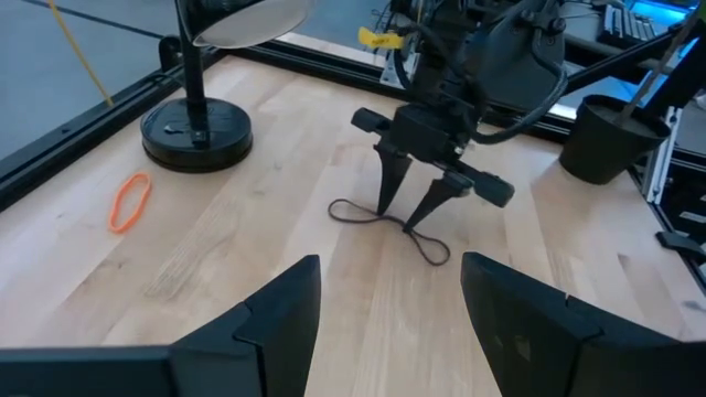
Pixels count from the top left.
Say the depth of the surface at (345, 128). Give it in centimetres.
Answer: 53.2 centimetres
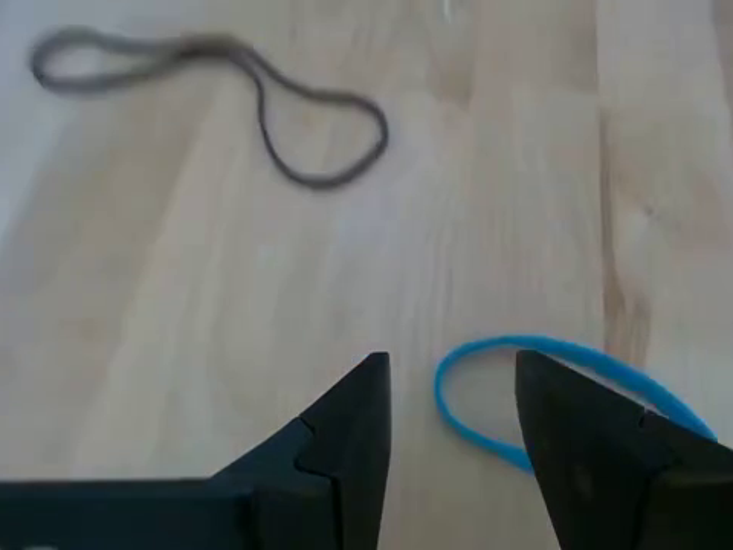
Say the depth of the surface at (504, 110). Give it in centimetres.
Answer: 17.4 centimetres
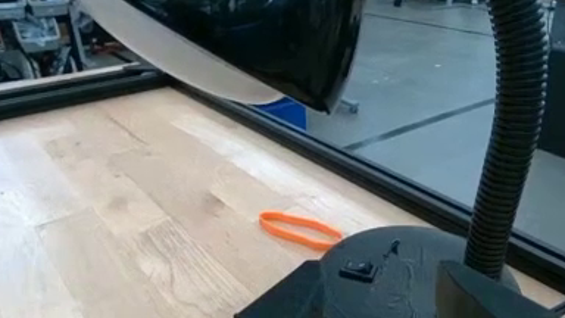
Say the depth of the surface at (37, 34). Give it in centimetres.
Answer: 204.7 centimetres
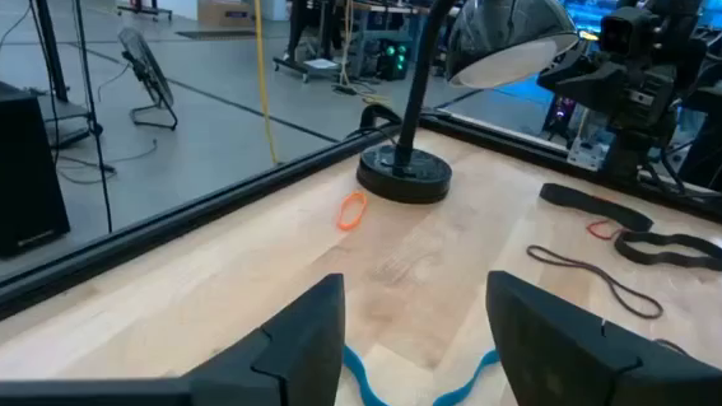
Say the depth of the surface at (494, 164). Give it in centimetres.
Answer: 68.1 centimetres
